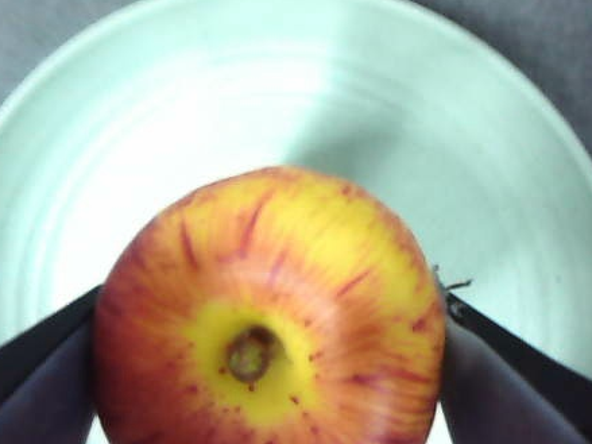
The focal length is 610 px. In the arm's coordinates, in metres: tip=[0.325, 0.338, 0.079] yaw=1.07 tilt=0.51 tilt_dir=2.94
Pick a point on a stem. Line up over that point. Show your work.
Stem: pixel (250, 356)
Spot straight below the gripper: (271, 301)
Gap right in the image ≈ 0.001 m
Gap up in the image ≈ -0.008 m
Image right, in the arm's axes = (cos(yaw), sin(yaw)) = (cos(1.07), sin(1.07)) = (0.480, 0.877)
Image up, in the arm's axes = (-sin(yaw), cos(yaw)) = (-0.877, 0.480)
Move = gap right × image right + gap up × image up = 0.001 × (0.480, 0.877) + (-0.008) × (-0.877, 0.480) = (0.007, -0.003) m
Target = tip + move = (0.325, 0.338) + (0.007, -0.003) = (0.332, 0.335) m
Distance to move = √(0.007² + (-0.003)²) = 0.008 m
Lined up before the move (within 0.02 m)? 0.008 < 0.02, so yes
